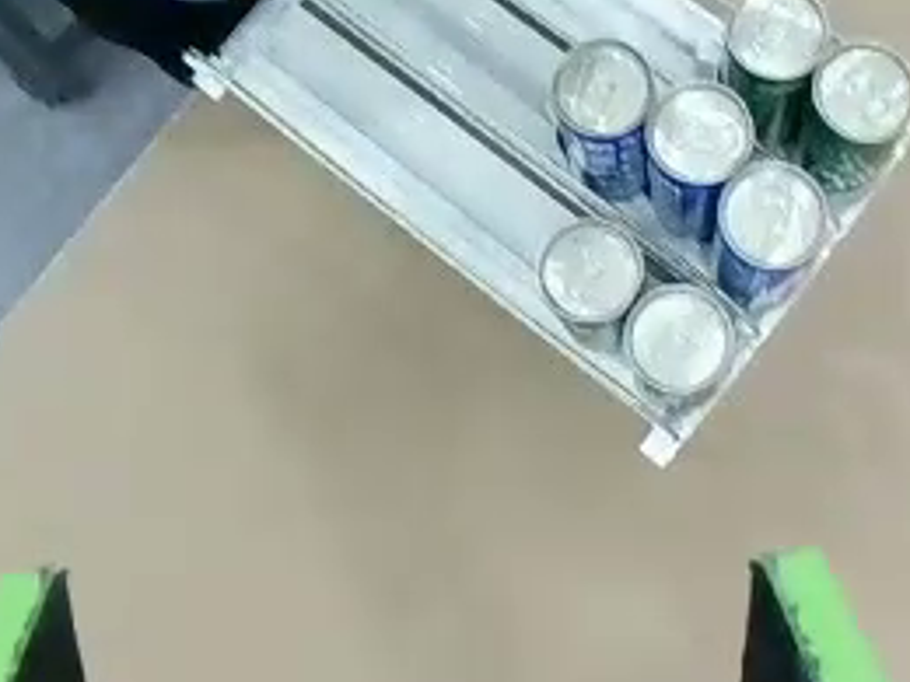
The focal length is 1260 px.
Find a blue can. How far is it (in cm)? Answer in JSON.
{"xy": [771, 208], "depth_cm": 57.6}
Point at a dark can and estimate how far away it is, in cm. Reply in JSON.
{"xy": [600, 92], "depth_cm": 60.9}
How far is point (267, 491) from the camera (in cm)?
73.4
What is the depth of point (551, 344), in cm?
72.1
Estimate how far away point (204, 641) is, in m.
0.718
